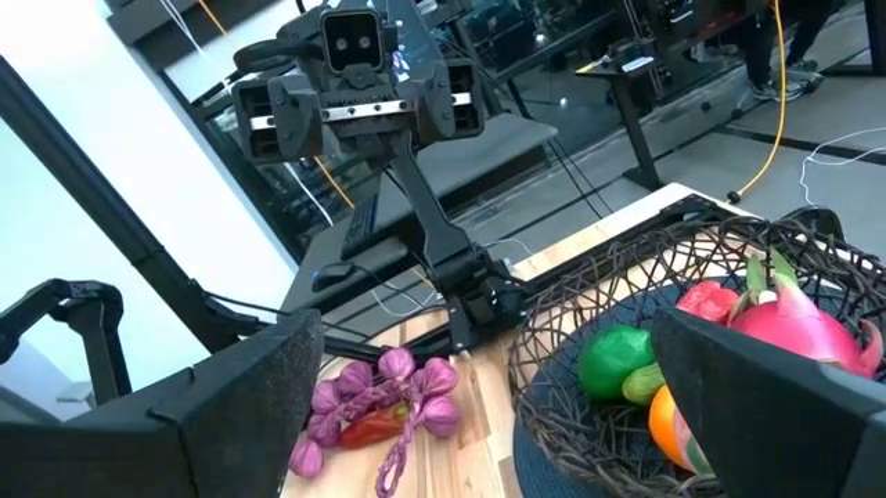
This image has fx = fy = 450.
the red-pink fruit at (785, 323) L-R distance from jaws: right: 23.5 cm
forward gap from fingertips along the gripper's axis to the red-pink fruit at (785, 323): 19.1 cm
